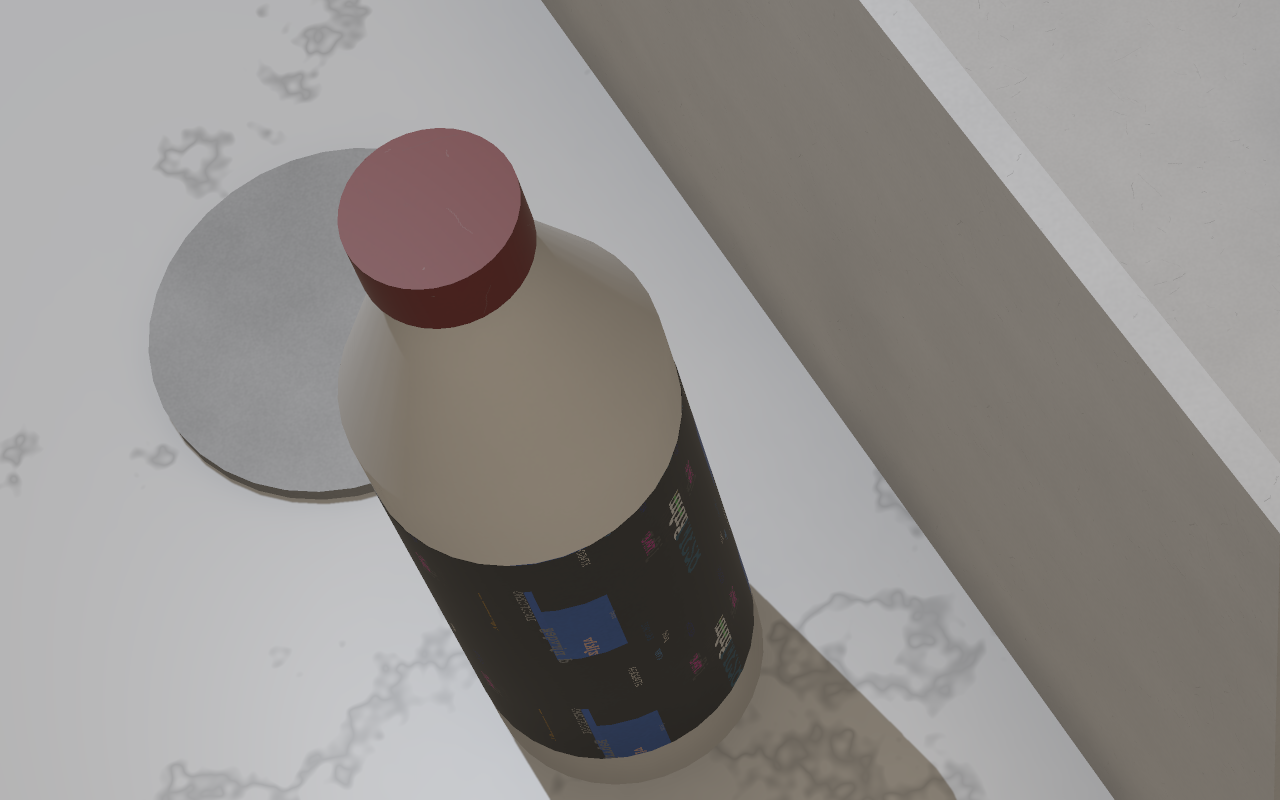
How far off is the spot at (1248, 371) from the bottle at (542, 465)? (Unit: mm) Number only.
198

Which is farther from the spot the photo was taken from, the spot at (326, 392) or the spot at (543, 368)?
spot at (326, 392)

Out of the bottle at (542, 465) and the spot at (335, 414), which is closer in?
bottle at (542, 465)

